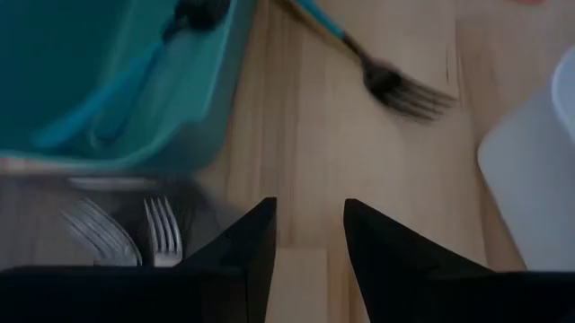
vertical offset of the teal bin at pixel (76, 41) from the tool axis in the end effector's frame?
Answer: Move 0.068 meters up.
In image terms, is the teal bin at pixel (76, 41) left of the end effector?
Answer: Yep.
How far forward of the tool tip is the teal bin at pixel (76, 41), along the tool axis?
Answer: The teal bin at pixel (76, 41): 0.128 meters.
